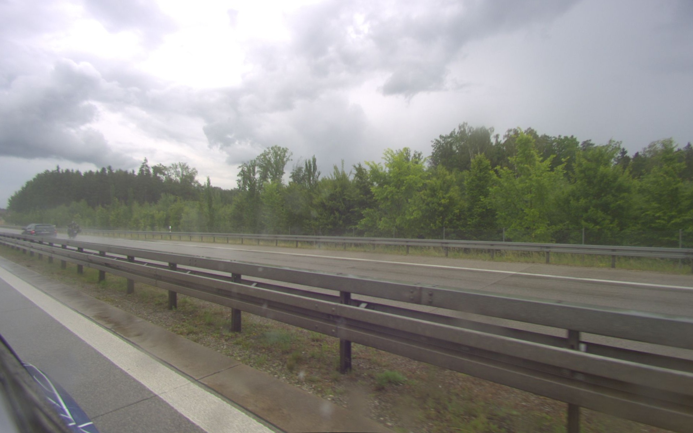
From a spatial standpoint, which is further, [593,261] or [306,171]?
[306,171]

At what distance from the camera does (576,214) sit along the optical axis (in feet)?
50.0

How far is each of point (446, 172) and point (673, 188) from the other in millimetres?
9236

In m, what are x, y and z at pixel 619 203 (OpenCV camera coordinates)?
(10.94, -0.46, 14.14)

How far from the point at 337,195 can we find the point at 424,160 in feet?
22.3

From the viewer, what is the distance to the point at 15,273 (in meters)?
10.4

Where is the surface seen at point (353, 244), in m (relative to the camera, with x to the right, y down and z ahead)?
(0.68, 1.52, 19.37)

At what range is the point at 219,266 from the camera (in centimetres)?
1371

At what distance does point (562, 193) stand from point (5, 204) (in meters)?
17.5

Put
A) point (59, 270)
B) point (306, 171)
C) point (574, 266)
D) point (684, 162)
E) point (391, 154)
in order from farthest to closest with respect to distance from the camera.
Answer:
1. point (306, 171)
2. point (391, 154)
3. point (684, 162)
4. point (574, 266)
5. point (59, 270)

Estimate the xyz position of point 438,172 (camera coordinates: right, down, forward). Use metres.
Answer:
(5.50, -2.34, 20.31)

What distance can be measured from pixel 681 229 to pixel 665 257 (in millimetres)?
3705

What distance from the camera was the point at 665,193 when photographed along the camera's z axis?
1415 centimetres

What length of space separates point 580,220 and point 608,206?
118 cm

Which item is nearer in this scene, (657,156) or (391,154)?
(657,156)

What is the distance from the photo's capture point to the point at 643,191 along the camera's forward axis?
14.9 meters

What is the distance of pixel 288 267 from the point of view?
1311 centimetres

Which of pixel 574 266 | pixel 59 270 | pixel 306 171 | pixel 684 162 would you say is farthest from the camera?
pixel 306 171

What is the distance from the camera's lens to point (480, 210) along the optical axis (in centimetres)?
1823

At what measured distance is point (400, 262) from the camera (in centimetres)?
1441

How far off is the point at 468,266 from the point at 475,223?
18.4ft

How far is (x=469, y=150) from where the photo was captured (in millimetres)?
78768
